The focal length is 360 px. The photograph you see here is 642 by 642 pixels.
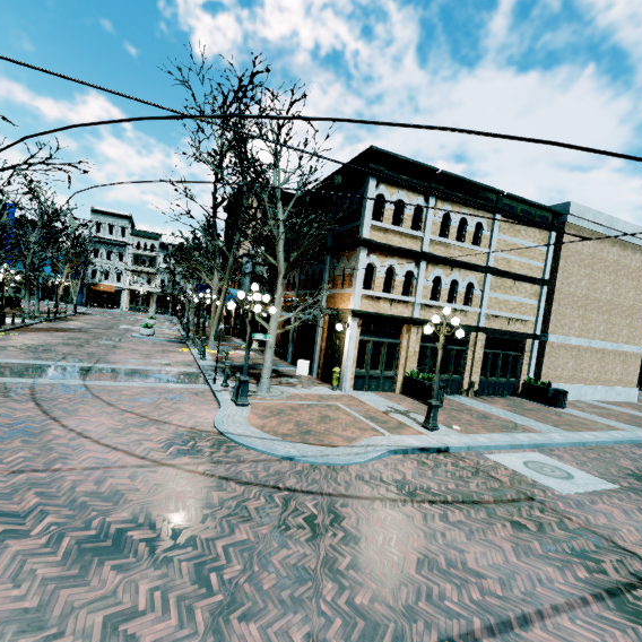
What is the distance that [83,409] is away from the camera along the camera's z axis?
8.96m

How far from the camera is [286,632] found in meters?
3.49

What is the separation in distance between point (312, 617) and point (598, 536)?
5.44m

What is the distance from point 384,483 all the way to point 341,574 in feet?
9.52

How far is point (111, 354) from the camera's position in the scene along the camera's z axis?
56.4 feet

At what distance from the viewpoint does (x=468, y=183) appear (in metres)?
16.5

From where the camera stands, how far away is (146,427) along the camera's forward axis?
8.34 m

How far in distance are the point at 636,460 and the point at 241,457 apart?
38.5ft

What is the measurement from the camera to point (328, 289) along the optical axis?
17.1m

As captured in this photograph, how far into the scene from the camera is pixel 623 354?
22.8 m

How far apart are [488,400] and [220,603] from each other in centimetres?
1617

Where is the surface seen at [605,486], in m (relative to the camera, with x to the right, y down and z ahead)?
(6.57, 3.85, 8.47)

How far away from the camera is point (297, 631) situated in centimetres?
352

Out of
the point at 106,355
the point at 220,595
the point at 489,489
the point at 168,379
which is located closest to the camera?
the point at 220,595

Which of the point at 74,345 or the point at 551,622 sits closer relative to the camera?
the point at 551,622

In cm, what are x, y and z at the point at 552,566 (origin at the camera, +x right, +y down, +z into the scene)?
(329, 352, 515)

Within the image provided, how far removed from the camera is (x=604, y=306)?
2166 cm

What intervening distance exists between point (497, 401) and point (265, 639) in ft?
53.8

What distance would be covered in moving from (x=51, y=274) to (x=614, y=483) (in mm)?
61827

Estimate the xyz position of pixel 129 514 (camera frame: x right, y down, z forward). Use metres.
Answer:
(-2.76, 2.79, 5.01)

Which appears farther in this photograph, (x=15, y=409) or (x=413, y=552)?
(x=15, y=409)

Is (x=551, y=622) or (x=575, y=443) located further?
(x=575, y=443)

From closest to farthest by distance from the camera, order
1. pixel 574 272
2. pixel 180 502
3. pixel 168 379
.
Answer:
1. pixel 180 502
2. pixel 168 379
3. pixel 574 272
